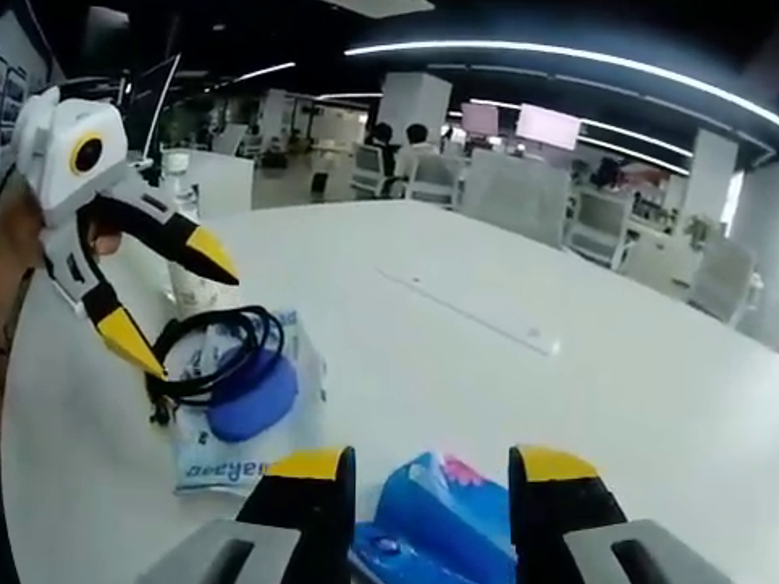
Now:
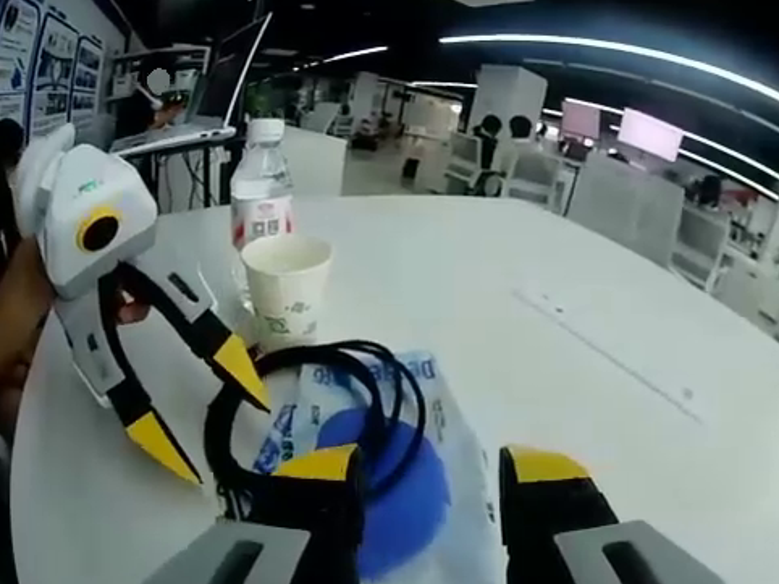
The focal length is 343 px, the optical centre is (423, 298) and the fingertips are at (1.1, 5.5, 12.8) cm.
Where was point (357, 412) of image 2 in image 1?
[238, 347]
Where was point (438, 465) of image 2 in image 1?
[291, 375]
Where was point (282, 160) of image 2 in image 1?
[191, 186]
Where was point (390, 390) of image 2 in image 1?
[262, 331]
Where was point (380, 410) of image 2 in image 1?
[255, 343]
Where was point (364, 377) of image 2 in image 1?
[247, 326]
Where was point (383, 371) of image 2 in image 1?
[261, 322]
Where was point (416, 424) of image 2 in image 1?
[278, 350]
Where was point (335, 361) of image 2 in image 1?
[230, 320]
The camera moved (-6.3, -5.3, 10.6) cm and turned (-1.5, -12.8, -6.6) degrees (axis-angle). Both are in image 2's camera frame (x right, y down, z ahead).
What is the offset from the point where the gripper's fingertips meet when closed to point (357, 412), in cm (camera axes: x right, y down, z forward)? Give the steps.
In image 1: (238, 347)
Lens distortion: significant, but it mostly cancels in the depth
Corrected for the turn = (238, 347) rotated by (1.5, 12.8, 6.6) degrees = (324, 319)
Disparity in y = 319 - 412 = -93 px
Pixels from centre = 319 - 298 = 21 px
Depth = (focal length × move down - pixels from centre × move ahead) / disparity = (343 × (-5.3) - 21 × 10.6) / (-93) = (-1817.9 - 222.6) / (-93) = -2040.5 / (-93) = 21.9 cm
Right of the camera ≈ -4.4 cm
Down from the camera ≈ 7.7 cm
Offset = (right, down, depth) - fingertips = (-4.4, 7.7, 21.9) - (1.1, 5.5, 12.8) = (-5.5, 2.2, 9.1) cm
Between the fingers? no
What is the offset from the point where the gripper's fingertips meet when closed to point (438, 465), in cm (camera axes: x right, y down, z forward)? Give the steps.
In image 1: (291, 375)
Lens distortion: too large to triangulate
Estimated depth ≈ 18.6 cm
Right of the camera ≈ 0.9 cm
Down from the camera ≈ 9.9 cm
Offset = (right, down, depth) - fingertips = (0.9, 9.9, 18.6) - (1.1, 5.5, 12.8) = (-0.2, 4.4, 5.8) cm
Between the fingers? no
